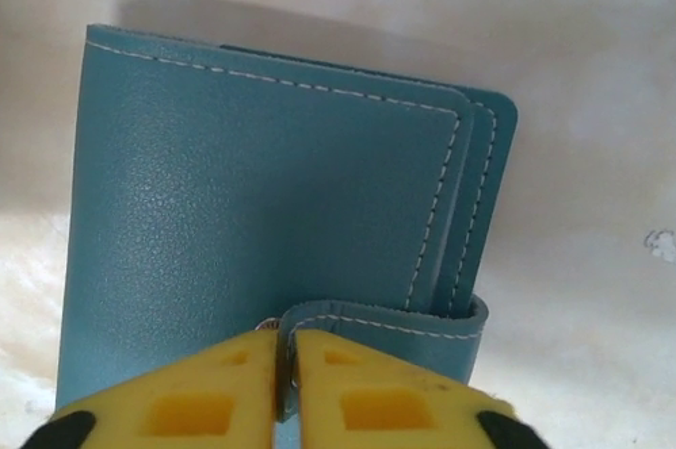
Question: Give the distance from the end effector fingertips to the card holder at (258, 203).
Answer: 27 mm

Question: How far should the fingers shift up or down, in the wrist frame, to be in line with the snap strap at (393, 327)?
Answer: up 1 mm

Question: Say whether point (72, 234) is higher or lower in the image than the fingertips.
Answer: higher

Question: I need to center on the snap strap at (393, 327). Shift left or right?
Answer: right

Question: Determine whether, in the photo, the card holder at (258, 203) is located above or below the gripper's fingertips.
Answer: above

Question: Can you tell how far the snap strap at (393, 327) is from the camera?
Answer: 98 mm

